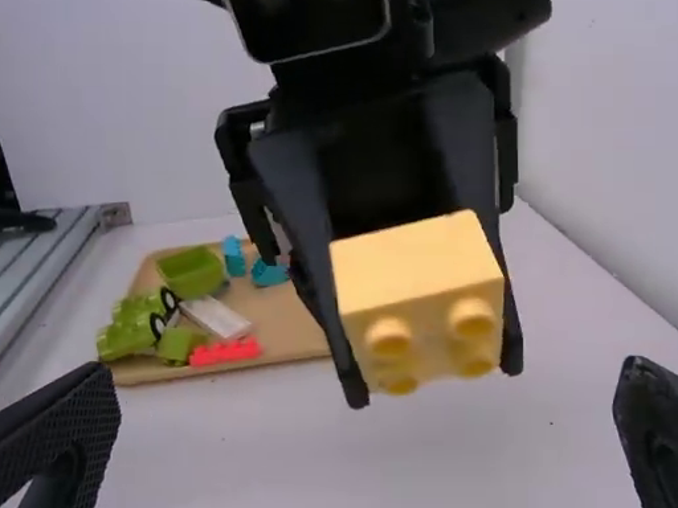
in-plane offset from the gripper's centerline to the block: Right: 1.2 cm, up: 1.2 cm.
